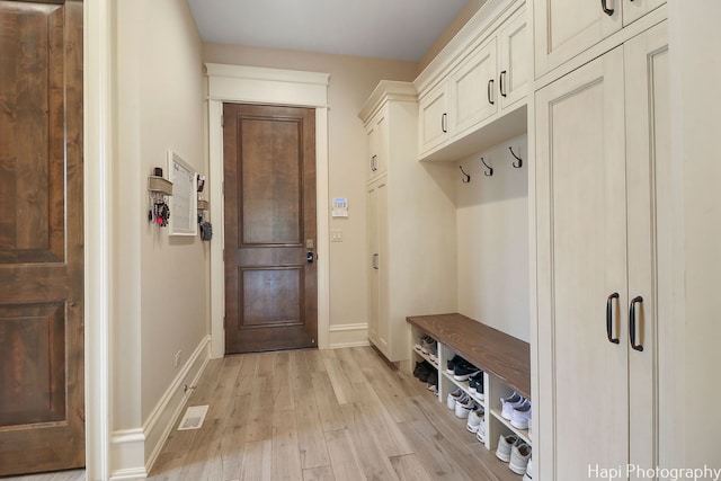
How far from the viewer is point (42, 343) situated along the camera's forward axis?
5.27 ft

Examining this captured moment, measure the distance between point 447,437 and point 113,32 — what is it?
8.73 ft

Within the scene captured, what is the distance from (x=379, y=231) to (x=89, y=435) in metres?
2.28

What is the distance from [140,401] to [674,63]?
2.25 metres

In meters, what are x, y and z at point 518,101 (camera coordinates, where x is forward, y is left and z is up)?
(1.67, -0.77, 0.68)

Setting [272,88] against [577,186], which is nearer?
[577,186]

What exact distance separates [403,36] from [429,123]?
1150 mm

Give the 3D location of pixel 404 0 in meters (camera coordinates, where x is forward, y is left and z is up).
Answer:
(2.70, -0.35, 1.89)

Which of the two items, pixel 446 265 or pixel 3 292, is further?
pixel 446 265

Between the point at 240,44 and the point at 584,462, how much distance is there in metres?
3.89

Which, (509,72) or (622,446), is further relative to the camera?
(509,72)

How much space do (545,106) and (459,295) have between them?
193 centimetres

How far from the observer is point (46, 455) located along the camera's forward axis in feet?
5.28

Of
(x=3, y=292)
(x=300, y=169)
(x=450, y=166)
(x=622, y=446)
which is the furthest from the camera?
(x=300, y=169)

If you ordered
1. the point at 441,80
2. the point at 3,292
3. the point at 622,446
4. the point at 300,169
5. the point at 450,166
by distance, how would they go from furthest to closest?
the point at 300,169 > the point at 450,166 > the point at 441,80 > the point at 3,292 > the point at 622,446

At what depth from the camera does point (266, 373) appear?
283 centimetres

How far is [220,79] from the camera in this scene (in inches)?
128

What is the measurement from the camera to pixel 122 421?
1620 mm

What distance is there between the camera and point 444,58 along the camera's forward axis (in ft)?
7.71

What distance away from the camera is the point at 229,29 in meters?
3.06

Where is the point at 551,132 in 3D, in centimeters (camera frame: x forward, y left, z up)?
(118, -66, 37)

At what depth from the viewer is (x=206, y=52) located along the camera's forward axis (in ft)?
10.7

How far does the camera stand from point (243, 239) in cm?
331
